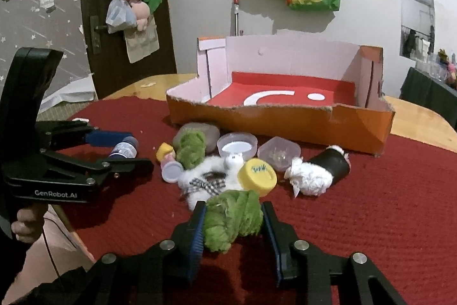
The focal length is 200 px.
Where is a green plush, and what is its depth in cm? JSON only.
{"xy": [233, 213], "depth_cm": 9.9}
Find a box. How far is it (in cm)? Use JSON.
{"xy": [297, 86], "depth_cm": 35.8}
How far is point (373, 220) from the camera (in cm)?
11.8
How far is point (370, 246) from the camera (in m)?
0.102
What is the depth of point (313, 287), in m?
0.050
